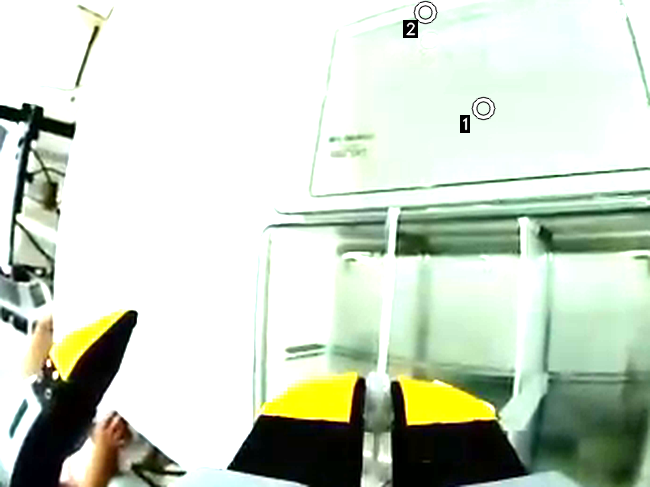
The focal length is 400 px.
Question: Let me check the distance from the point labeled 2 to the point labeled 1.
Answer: 0.060 m

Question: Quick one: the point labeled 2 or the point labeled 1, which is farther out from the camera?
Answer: the point labeled 2

